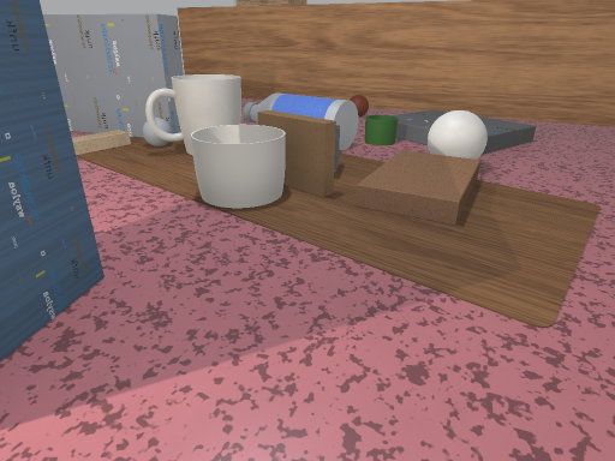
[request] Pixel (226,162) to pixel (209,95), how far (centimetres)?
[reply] 18.2 cm.
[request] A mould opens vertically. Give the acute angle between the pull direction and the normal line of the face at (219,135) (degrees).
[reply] 90°.
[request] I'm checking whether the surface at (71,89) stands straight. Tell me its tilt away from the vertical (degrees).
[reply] 0°.
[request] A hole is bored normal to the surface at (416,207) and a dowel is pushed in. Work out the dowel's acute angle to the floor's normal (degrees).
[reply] 90°.
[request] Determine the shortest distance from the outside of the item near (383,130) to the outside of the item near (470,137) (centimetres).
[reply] 8.8 cm.
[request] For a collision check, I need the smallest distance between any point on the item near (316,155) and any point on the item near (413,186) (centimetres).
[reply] 3.2 cm.
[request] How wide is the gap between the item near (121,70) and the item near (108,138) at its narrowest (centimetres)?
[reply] 3.6 cm.
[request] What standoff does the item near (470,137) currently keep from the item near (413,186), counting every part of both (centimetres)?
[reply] 0.7 cm.
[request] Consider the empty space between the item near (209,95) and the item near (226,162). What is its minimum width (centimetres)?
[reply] 9.7 cm.
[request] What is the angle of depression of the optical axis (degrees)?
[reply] 25°.
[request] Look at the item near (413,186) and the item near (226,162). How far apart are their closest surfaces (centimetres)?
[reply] 7.1 cm.
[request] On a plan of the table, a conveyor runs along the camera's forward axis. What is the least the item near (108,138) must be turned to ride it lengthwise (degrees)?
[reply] 36°.
